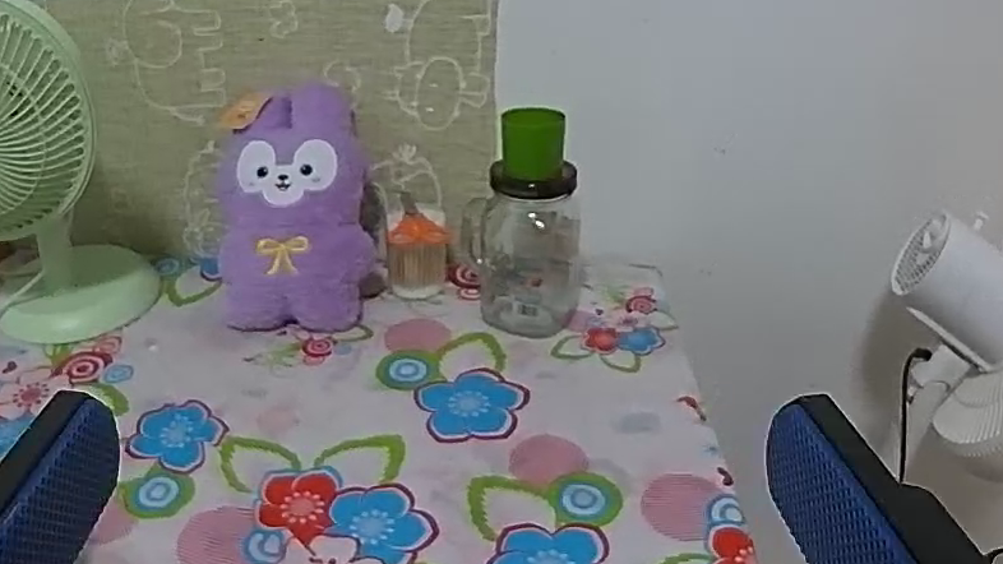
<question>The purple plush toy: which way does the green cap seen at (535, 134) have to move to get there, right or left?</question>
<answer>Left</answer>
<question>The purple plush toy doesn't move. Which direction in the frame, up or down, does the green cap seen at (535, 134) have to travel to reach it?</question>
<answer>Down</answer>
<question>Is the purple plush toy wider than a width of 6 centimeters? Answer yes or no.</question>
<answer>Yes</answer>
